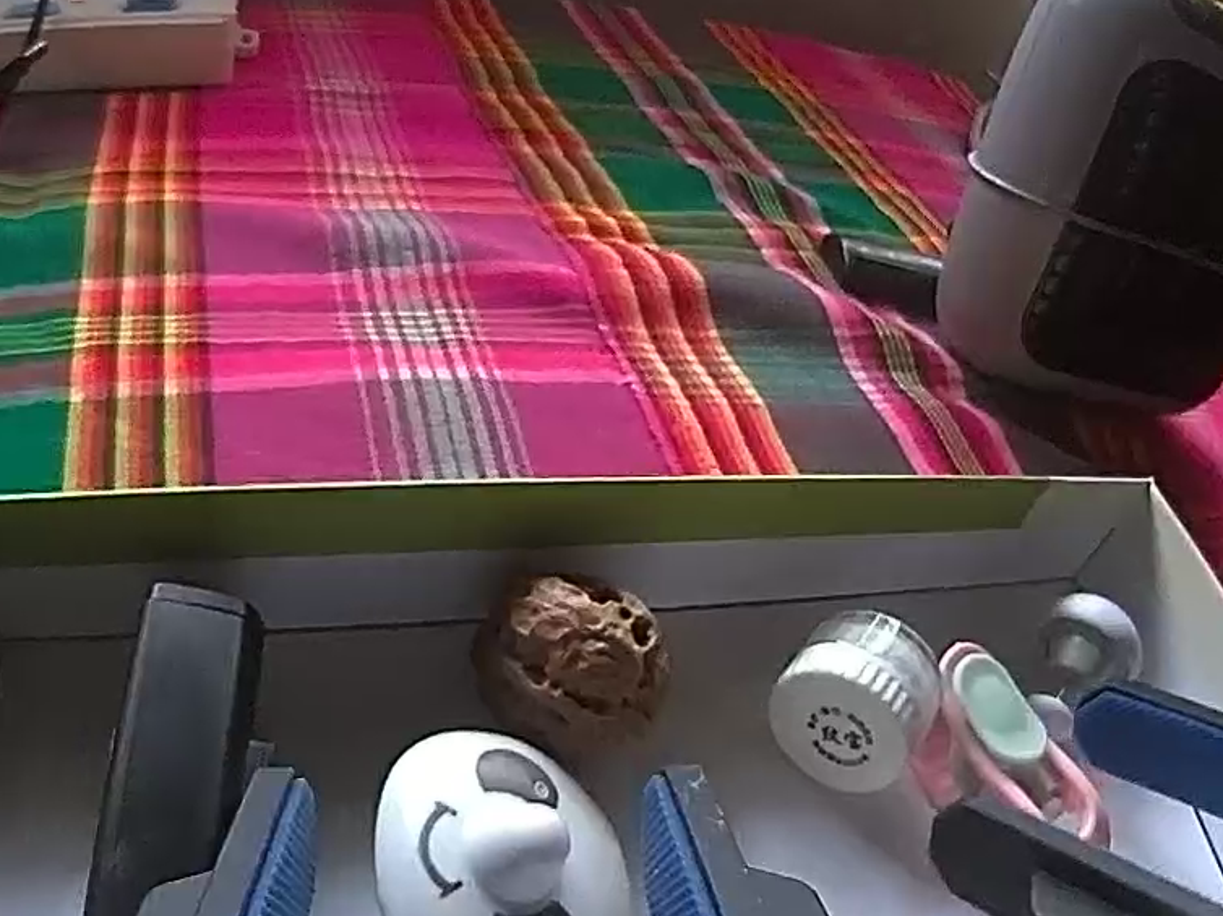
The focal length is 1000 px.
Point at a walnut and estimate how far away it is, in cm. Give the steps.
Pixel: (571, 655)
Edge pixels: (489, 618), (658, 708)
Size in the image = √((658 - 489)² + (708 - 618)²) = 191 px
Actual size ≈ 2.9 cm
Distance = focal length · actual size / size in the image = 1000 · 2.9 / 191 = 15.2 cm
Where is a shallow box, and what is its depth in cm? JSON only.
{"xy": [527, 501], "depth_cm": 15.6}
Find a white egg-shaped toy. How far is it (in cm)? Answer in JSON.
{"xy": [503, 886], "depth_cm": 12.4}
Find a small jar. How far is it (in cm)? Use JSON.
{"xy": [852, 712], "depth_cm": 15.2}
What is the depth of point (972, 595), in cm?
20.2
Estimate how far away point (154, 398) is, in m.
0.200
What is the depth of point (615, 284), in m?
0.252
